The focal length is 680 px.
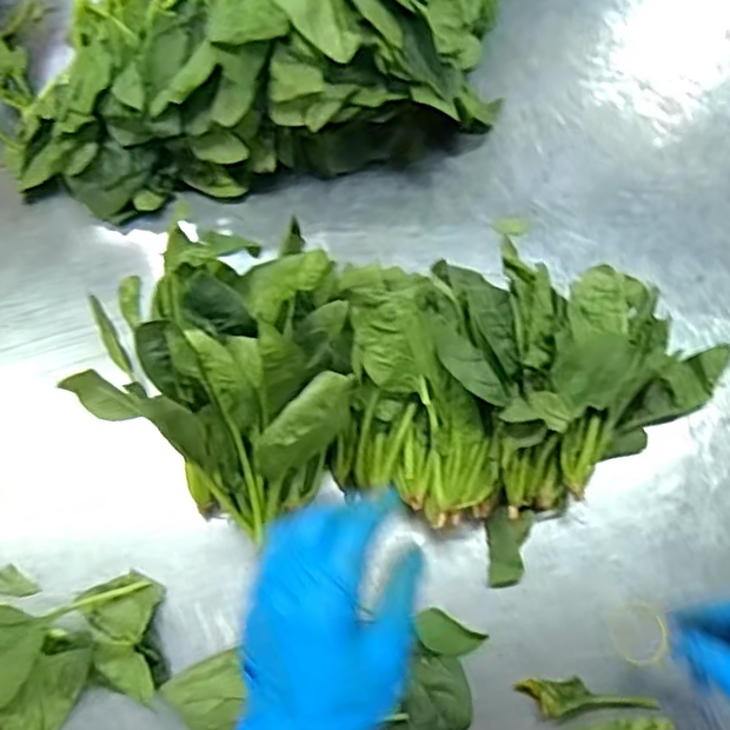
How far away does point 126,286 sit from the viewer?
59.1cm

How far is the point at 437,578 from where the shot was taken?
0.535 m

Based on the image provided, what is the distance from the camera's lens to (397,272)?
577mm

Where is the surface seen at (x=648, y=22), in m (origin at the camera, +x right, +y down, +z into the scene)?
(0.319, -0.385, 0.775)

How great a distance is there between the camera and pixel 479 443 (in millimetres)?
520

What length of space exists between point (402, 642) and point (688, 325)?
0.421m

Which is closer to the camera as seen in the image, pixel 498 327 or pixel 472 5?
pixel 498 327

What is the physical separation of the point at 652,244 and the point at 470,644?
412 millimetres

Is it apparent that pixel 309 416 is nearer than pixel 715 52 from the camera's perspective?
Yes

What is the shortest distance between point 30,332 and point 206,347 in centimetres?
27.7

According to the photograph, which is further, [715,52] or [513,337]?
[715,52]

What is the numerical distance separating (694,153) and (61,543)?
705 mm

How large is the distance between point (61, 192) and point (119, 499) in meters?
0.334

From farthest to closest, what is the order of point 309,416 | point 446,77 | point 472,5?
point 472,5 → point 446,77 → point 309,416

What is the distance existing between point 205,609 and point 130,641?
62 mm

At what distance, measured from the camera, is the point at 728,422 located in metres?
0.589

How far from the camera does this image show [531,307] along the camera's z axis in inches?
20.27

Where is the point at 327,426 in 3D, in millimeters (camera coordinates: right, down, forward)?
(-24, 41, 441)

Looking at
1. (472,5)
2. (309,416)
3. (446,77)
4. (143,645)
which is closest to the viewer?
(309,416)

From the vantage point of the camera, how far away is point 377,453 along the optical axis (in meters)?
0.544

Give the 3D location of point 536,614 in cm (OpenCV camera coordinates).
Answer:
(13.5, 19.6, 53.0)

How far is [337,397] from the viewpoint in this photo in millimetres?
427

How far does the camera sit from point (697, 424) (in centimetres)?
59.3
